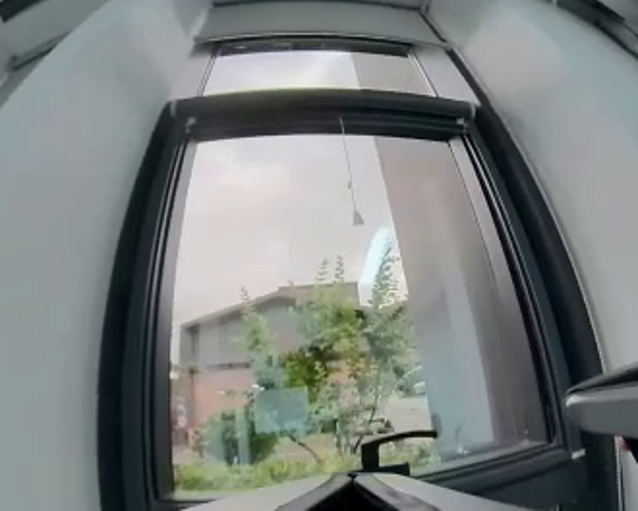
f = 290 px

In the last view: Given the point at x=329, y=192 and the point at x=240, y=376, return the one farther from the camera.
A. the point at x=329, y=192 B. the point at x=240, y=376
A
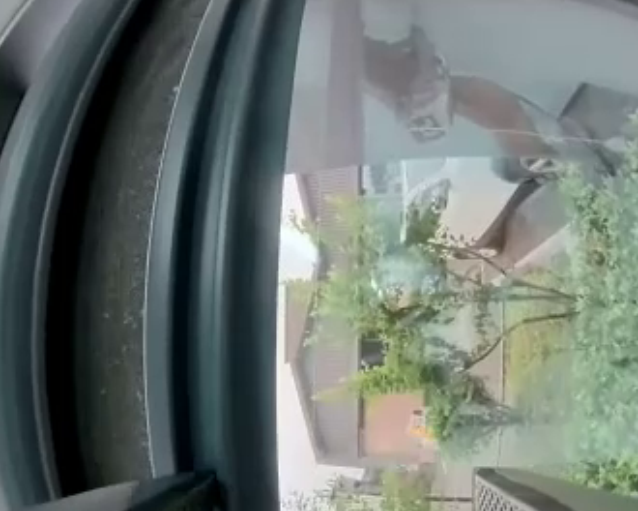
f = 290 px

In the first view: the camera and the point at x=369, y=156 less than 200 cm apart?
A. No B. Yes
B
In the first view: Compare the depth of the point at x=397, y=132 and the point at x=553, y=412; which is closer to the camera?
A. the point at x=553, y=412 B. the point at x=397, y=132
A
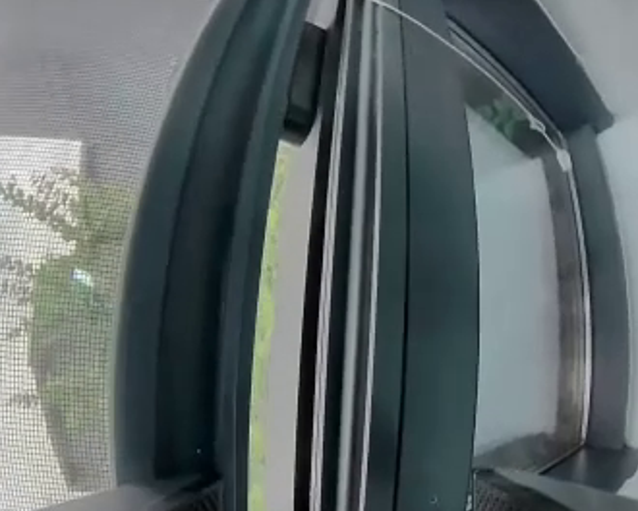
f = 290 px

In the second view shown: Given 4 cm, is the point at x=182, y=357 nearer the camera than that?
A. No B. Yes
A
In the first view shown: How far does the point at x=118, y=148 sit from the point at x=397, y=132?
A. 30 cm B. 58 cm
B
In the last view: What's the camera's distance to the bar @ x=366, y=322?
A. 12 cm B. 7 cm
A
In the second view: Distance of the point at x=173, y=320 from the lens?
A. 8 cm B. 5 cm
A
